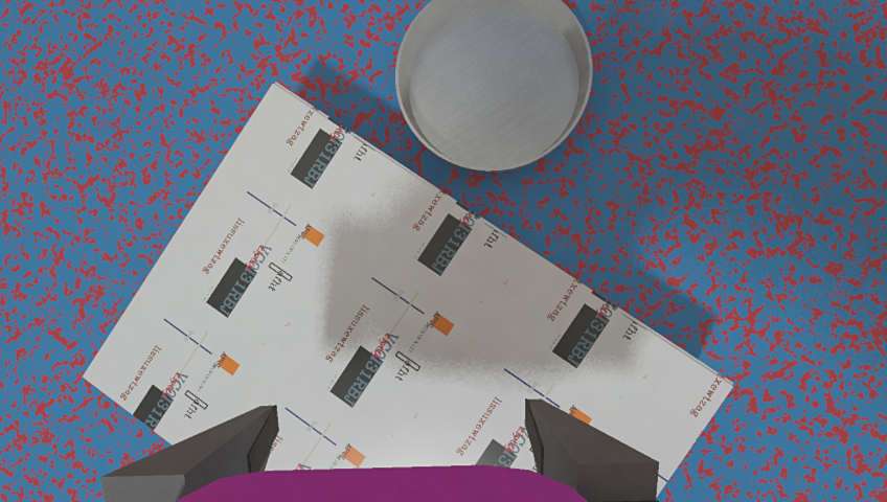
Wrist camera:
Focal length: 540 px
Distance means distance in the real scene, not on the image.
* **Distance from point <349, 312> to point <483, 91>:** 10 centimetres
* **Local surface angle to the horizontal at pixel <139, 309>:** 0 degrees
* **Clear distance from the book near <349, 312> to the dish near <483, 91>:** 1 centimetre
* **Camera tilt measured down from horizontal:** 84 degrees
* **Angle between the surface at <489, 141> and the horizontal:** 0 degrees
